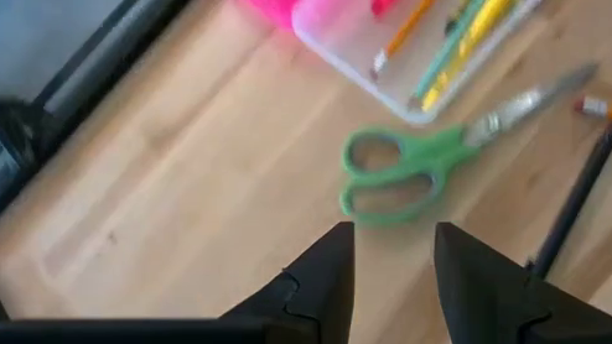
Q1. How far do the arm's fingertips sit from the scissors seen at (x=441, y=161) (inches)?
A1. approx. 6.6 in

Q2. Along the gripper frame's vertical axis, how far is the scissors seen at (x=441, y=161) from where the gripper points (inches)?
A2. down: 1.1 in

